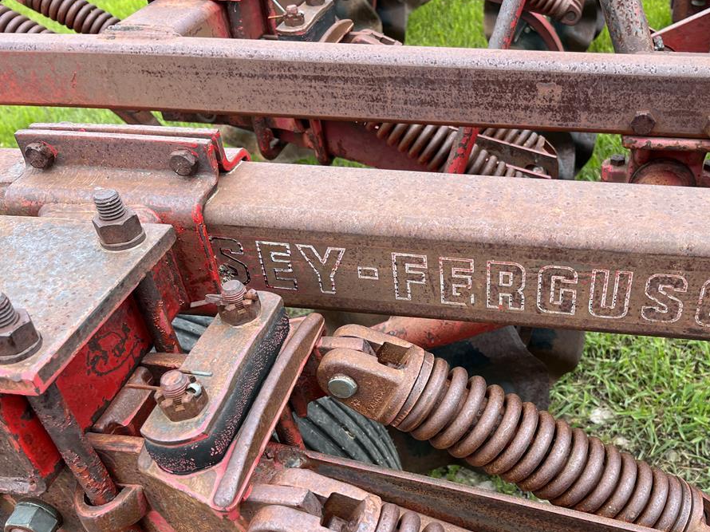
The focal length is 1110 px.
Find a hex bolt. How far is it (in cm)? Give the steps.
Location: (115, 221)
Endpoints: (97, 187), (130, 246)
Size in the image = sqrt((130 - 97)**2 + (246 - 187)**2) = 68 px
Actual size ~ 6.0 cm
Depth = focal length * actual size / size in the image = 1110 * 6.0 / 68 = 97.9 cm
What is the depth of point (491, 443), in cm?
113.5
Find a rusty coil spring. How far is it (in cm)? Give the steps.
Location: (546, 455)
Endpoints: (420, 397), (709, 523)
Size in the image = sqrt((709 - 420)**2 + (523 - 397)**2) = 315 px
Actual size ~ 33.1 cm
Depth = focal length * actual size / size in the image = 1110 * 33.1 / 315 = 116.6 cm
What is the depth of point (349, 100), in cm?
134.7
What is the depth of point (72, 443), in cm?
99.3
